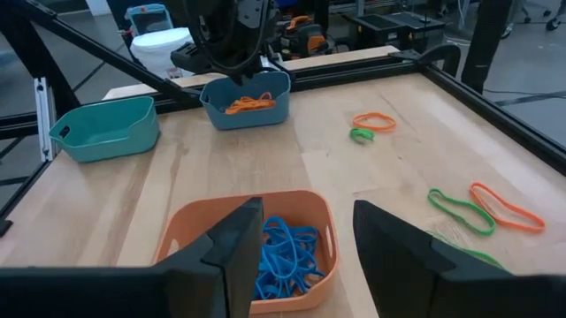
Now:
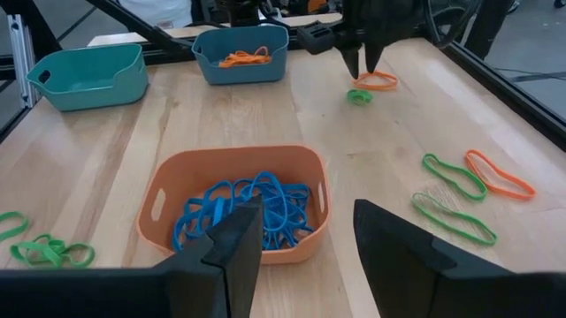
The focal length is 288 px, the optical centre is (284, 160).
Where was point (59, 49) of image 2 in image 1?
[78, 104]
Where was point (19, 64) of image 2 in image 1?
[41, 121]
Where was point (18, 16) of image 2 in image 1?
[43, 78]
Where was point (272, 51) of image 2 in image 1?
[276, 96]
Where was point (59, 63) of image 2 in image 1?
[78, 118]
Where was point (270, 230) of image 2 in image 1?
[281, 277]
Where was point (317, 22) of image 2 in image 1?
[317, 65]
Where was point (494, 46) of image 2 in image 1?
[492, 70]
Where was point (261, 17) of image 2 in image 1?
[264, 62]
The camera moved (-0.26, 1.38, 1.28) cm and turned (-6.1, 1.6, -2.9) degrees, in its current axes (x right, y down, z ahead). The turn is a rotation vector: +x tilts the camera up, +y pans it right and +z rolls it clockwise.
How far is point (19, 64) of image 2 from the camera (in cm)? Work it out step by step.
Match in image 1: (41, 121)
Lens distortion: small
Without the rotation = (41, 121) rotated by (6.1, -1.6, 2.9) degrees = (24, 75)
Parallax in y = 75 - 64 = 11 px
Pixels from centre = 75 - 160 = -85 px
Depth = (focal length · move down - pixels from centre · move ahead) / parallax = (288 · 1.38 - (-85) · 1.28) / 11 = (397.44 - (-108.8)) / 11 = 506.24 / 11 = 46.0 cm
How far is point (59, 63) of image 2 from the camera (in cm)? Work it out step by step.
Match in image 1: (78, 118)
Lens distortion: small
Without the rotation = (78, 118) rotated by (6.1, -1.6, 2.9) degrees = (64, 74)
Parallax in y = 74 - 63 = 11 px
Pixels from centre = 74 - 160 = -86 px
Depth = (focal length · move down - pixels from centre · move ahead) / parallax = (288 · 1.38 - (-86) · 1.28) / 11 = (397.44 - (-110.08)) / 11 = 507.52 / 11 = 46.1 cm
